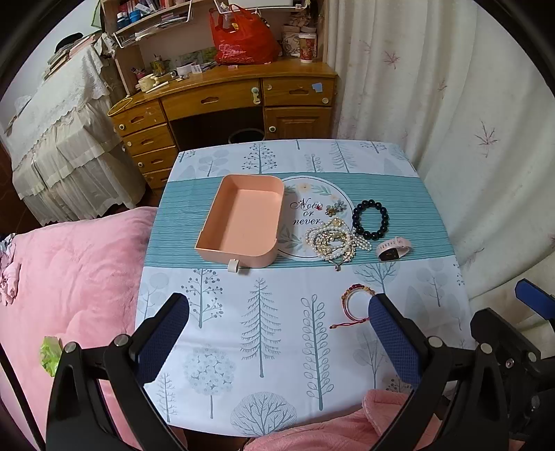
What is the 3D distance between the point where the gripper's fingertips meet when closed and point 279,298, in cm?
21.7

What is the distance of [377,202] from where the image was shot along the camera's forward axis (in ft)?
1.354

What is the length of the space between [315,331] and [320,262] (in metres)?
0.120

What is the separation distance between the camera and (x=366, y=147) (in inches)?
20.84

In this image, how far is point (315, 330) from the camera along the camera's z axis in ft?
1.006

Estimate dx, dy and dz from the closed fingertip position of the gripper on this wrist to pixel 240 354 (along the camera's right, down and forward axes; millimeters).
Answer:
(-55, 149, 161)

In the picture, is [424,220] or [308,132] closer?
[424,220]

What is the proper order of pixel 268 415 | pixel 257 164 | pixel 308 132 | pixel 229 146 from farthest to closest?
pixel 308 132 → pixel 229 146 → pixel 257 164 → pixel 268 415

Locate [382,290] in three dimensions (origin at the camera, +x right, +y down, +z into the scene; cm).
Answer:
(18.5, 9.6, 33.1)

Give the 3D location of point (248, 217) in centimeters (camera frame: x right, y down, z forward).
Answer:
(-5.6, -3.5, 41.8)

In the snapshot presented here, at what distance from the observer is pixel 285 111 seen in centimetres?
90.7

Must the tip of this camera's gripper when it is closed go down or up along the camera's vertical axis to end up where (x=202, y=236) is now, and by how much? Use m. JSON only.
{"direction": "up", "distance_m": 0.034}

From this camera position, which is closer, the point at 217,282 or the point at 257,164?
the point at 217,282

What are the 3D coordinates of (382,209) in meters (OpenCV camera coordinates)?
(0.221, -0.054, 0.406)

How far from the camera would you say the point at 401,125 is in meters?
0.515

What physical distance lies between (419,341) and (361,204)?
1.257 ft

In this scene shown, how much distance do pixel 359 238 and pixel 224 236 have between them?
25.5 cm

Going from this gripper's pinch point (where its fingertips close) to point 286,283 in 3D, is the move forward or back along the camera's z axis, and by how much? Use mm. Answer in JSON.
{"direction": "forward", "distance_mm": 217}

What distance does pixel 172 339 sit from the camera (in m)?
0.087

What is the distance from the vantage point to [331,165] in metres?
0.489

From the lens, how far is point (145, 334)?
69 mm

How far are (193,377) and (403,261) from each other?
42.5cm

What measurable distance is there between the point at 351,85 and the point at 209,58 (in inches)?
38.08

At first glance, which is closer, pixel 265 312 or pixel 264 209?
pixel 265 312

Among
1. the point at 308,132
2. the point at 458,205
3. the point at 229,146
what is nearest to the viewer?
the point at 458,205

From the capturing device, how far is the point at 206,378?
0.270m

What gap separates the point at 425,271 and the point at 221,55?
48.13 inches
